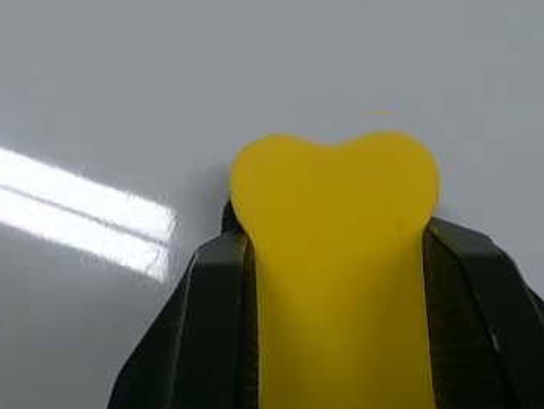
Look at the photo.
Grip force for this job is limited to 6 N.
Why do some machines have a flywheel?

A flywheel stores rotational energy and helps keep the machine's speed steady.

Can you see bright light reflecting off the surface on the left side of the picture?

Yes, there are bright streaks of reflected light there.

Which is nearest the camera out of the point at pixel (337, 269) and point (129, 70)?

point at pixel (337, 269)

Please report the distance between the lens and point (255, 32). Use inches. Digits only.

5

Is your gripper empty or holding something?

Holding something

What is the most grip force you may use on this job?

6 N

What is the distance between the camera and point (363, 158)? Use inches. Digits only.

4

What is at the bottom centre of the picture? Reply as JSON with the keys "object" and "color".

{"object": "smooth piece with a two-lobed, bone-like end", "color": "yellow"}

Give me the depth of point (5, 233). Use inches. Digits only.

5

